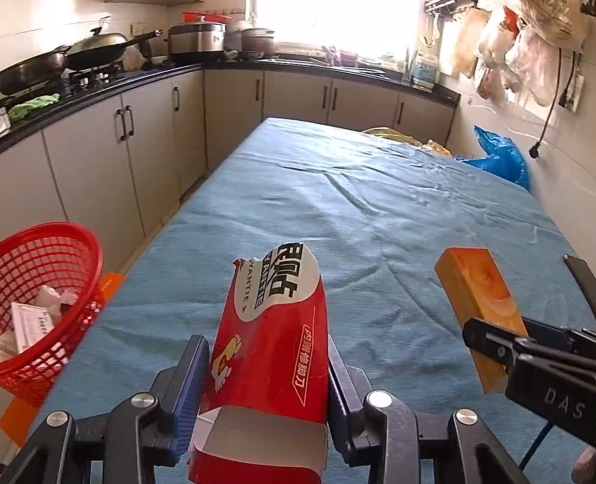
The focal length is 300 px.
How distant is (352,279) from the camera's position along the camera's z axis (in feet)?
0.858

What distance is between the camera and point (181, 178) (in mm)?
1520

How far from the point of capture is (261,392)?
0.244 feet

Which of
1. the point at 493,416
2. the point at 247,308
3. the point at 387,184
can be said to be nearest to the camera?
the point at 247,308

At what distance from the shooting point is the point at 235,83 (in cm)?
149.5

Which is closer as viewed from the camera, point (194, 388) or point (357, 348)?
point (194, 388)

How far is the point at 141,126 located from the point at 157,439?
126.5 centimetres

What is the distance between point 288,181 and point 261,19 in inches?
80.17

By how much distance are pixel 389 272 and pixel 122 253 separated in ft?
3.779

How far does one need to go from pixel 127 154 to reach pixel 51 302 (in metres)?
0.916

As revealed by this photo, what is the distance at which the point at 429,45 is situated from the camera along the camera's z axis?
1.502 metres

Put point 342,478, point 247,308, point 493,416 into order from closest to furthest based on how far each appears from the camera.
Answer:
point 247,308
point 342,478
point 493,416

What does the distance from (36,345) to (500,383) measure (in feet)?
1.025

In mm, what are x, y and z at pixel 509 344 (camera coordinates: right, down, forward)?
(113, 49, 120)

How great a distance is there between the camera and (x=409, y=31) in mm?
1612

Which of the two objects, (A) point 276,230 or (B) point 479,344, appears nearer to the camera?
(B) point 479,344

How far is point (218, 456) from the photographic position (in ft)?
0.209

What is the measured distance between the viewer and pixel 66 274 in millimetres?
289

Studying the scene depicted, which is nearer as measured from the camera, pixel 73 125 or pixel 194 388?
pixel 194 388

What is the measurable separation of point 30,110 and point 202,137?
3.890 ft

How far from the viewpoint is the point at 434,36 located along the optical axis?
1444 mm

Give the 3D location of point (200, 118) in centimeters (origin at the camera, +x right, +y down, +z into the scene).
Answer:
(-54.9, -73.2, 156.8)

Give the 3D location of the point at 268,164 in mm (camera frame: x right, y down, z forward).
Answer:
(-41, -116, 433)
